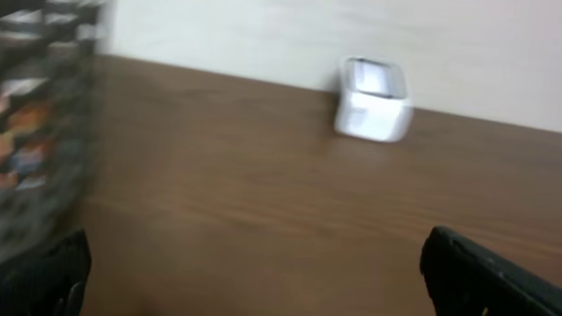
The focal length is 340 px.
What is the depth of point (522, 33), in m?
0.603
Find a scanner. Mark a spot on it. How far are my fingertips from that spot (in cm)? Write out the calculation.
Where the fingertips would meet: at (246, 247), depth ≈ 9.5 cm
Scanner: at (373, 99), depth ≈ 48.5 cm
Forward = object depth - fingertip depth = 48.5 - 9.5 = 39.0 cm
Right of the fingertips ≈ 17.5 cm
Down from the fingertips ≈ -7.2 cm
Distance = sqrt(forward^2 + right^2 + down^2) = sqrt(39.0^2 + 17.5^2 + (-7.2)^2) = 43.3 cm
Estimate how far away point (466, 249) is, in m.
0.078
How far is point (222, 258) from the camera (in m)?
0.285
